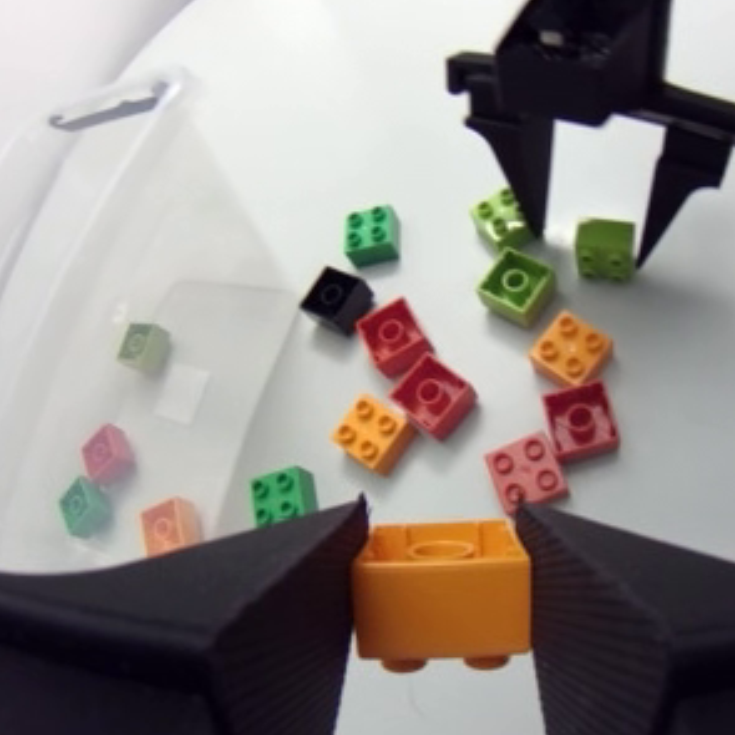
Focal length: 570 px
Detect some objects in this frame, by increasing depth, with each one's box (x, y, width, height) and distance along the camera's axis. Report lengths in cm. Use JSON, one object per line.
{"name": "green toy brick", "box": [60, 476, 52, 62], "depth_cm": 21.2}
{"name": "green toy brick", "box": [117, 324, 52, 50], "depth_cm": 23.6}
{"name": "red toy brick", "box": [486, 434, 82, 82], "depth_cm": 26.0}
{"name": "red toy brick", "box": [543, 381, 77, 80], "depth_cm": 27.2}
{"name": "green toy brick", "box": [576, 219, 59, 63], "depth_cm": 28.2}
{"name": "green toy brick", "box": [252, 466, 67, 62], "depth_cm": 29.0}
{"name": "red toy brick", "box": [389, 354, 87, 85], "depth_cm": 29.7}
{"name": "green toy brick", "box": [478, 249, 78, 77], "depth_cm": 31.0}
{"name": "red toy brick", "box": [356, 299, 75, 80], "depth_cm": 31.8}
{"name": "green toy brick", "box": [344, 204, 55, 63], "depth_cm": 33.9}

